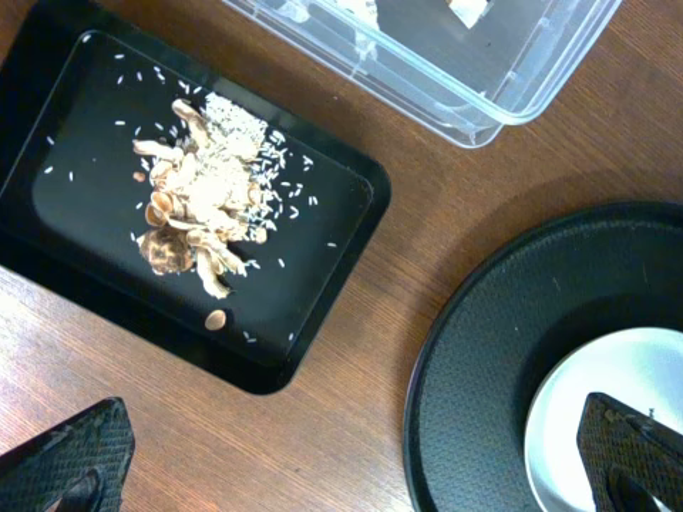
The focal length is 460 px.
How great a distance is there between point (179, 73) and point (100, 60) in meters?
0.06

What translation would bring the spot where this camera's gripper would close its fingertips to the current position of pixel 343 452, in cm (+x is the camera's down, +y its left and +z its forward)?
(12.8, 0.1, 28.4)

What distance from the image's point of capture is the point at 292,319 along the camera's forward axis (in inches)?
14.55

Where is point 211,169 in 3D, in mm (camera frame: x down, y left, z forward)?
(-65, 98, 355)

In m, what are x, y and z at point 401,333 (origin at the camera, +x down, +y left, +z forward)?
(0.063, -0.049, 0.373)

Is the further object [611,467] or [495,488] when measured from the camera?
[495,488]

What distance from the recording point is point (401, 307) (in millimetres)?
371

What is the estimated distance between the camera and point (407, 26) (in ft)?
1.17

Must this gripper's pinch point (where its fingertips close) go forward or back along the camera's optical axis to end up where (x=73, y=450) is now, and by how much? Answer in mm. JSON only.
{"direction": "back", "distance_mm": 18}

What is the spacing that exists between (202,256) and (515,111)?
26.8 cm

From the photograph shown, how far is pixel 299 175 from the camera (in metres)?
0.36

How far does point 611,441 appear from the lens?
0.08m

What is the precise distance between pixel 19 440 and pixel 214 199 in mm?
251

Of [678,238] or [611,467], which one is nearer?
[611,467]

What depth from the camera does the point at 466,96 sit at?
0.34 m

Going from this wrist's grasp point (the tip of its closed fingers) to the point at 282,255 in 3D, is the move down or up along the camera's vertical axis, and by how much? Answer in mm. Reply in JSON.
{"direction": "up", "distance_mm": 35}

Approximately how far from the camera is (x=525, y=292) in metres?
0.37

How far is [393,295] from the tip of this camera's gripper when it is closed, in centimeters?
27.8

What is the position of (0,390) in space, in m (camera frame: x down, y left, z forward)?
(0.107, 0.271, 0.375)

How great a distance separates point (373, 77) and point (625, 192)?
0.735 feet

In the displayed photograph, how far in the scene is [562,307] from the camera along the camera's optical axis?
0.37 meters

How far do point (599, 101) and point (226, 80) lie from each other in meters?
0.29

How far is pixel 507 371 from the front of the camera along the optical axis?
37.2 cm

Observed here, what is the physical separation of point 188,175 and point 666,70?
0.39m
